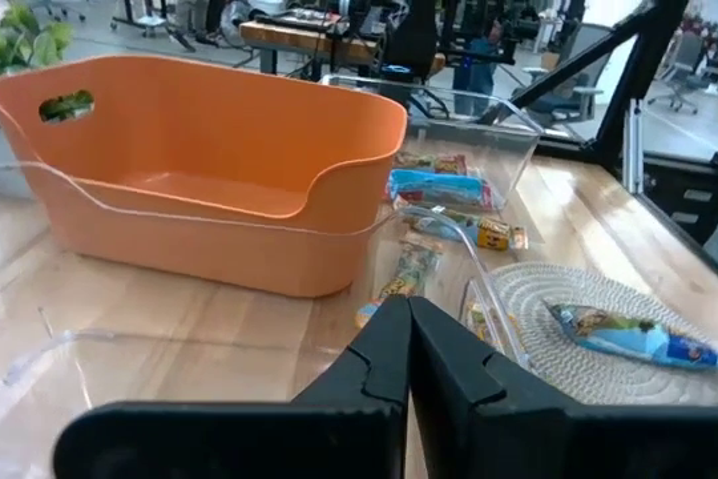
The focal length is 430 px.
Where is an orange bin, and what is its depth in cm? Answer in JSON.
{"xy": [198, 173], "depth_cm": 45.6}
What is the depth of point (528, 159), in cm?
45.5
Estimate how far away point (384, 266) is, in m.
0.367
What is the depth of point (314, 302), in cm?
31.6
